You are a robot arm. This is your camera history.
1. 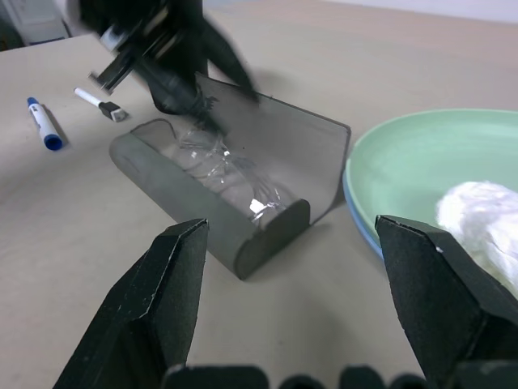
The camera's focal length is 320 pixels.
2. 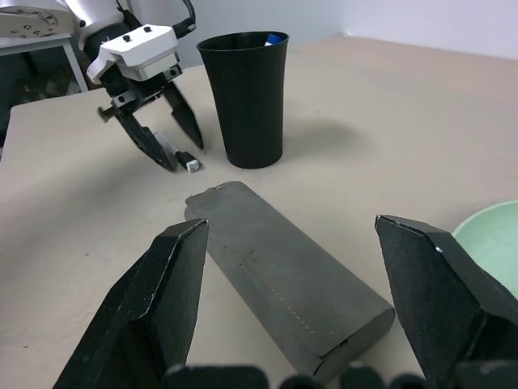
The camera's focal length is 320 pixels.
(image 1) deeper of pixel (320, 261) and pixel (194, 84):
pixel (194, 84)
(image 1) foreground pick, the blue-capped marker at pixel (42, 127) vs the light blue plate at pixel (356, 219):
the light blue plate
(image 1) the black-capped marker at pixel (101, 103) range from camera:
33.1 cm
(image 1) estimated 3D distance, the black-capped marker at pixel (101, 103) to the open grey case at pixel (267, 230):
26.8 cm
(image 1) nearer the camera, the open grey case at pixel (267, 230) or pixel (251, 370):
pixel (251, 370)
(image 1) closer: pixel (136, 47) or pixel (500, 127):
pixel (136, 47)
